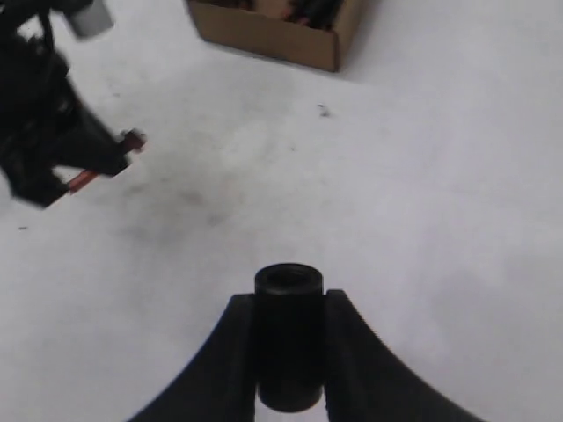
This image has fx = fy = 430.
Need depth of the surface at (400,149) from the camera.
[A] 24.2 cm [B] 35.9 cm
[B] 35.9 cm

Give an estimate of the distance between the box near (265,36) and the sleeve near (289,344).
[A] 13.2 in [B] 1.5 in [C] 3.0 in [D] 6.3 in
[A] 13.2 in

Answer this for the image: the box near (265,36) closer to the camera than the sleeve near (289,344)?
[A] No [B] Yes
[A] No

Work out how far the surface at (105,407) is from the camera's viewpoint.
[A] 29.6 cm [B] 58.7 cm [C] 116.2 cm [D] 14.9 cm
[A] 29.6 cm

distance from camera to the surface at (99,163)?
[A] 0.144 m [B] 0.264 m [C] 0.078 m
[B] 0.264 m

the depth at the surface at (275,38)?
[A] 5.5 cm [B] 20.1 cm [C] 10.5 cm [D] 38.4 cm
[D] 38.4 cm

